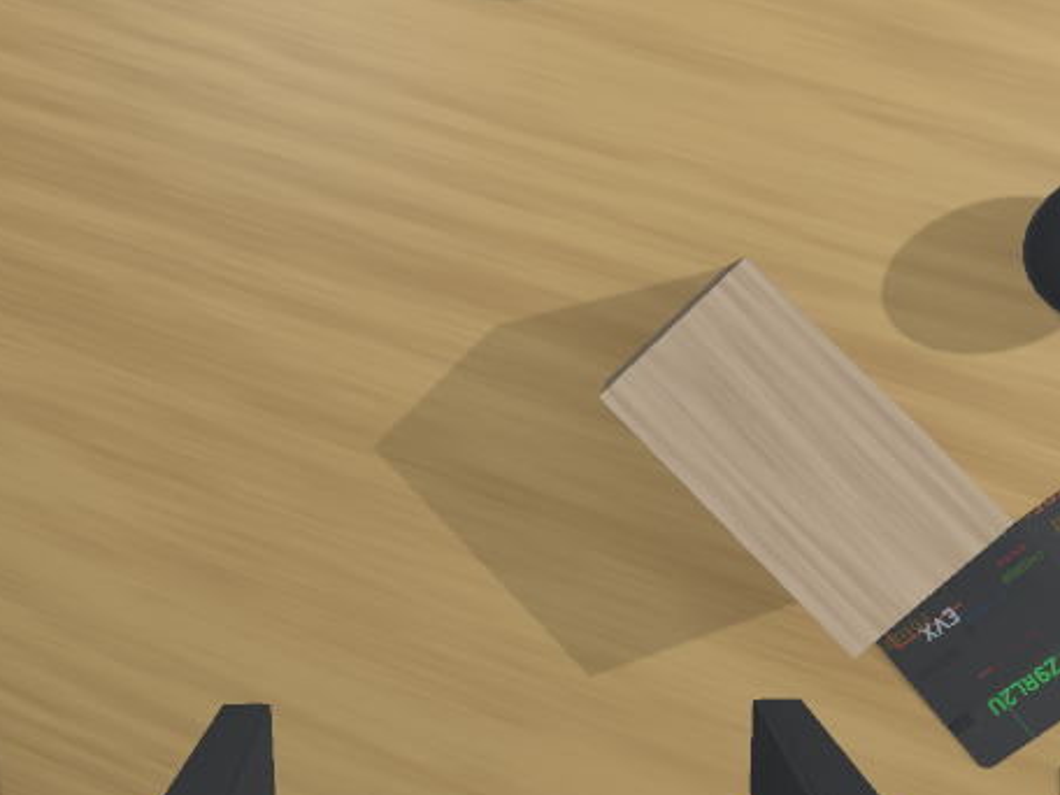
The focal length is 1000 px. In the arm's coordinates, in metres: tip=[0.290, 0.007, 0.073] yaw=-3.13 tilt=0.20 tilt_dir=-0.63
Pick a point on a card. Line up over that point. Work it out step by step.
Card: at (1051, 614)
Spot straight below the gripper: (573, 527)
Offset right in the picture ≈ 0.141 m
Offset up in the picture ≈ -0.023 m
Picture right, in the arm's axes = (cos(yaw), sin(yaw)) = (cos(-3.13), sin(-3.13)) = (-1.000, -0.012)
Picture up, in the arm's axes = (-sin(yaw), cos(yaw)) = (0.012, -1.000)
Move = offset right * picture right + offset up * picture up = 0.141 * (-1.000, -0.012) + (-0.023) * (0.012, -1.000) = (-0.141, 0.021) m
Target = tip + move = (0.290, 0.007) + (-0.141, 0.021) = (0.149, 0.028) m
Distance to move = sqrt((-0.141)^2 + 0.021^2) = 0.143 m
Lined up already (within 0.02 m)? 0.143 >= 0.02, so no
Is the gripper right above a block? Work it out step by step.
Block: at (803, 456)
Spot straight below the gripper: (573, 527)
Offset right in the picture ≈ 0.061 m
Offset up in the picture ≈ 0.031 m
Picture right, in the arm's axes = (cos(yaw), sin(yaw)) = (cos(-3.13), sin(-3.13)) = (-1.000, -0.012)
Picture up, in the arm's axes = (-sin(yaw), cos(yaw)) = (0.012, -1.000)
Move = offset right * picture right + offset up * picture up = 0.061 * (-1.000, -0.012) + 0.031 * (0.012, -1.000) = (-0.061, -0.032) m
Target = tip + move = (0.290, 0.007) + (-0.061, -0.032) = (0.229, -0.025) m
Distance to move = sqrt((-0.061)^2 + (-0.032)^2) = 0.069 m
Lined up (within 0.02 m)? 0.069 >= 0.02, so no
